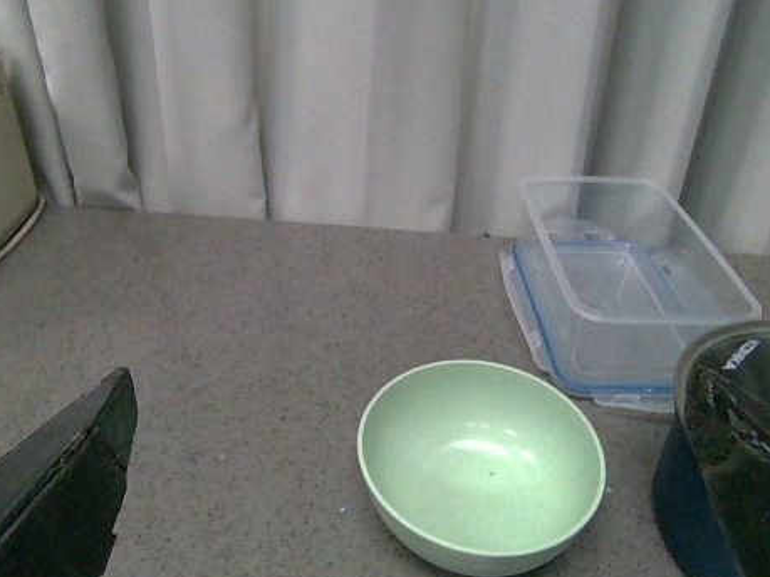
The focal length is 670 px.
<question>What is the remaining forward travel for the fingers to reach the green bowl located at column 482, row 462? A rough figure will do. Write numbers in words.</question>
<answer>Twenty-two centimetres.</answer>
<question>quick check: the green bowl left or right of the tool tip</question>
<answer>Right.</answer>
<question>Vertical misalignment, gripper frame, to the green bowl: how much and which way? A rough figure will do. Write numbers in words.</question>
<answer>Down by twenty-six centimetres.</answer>
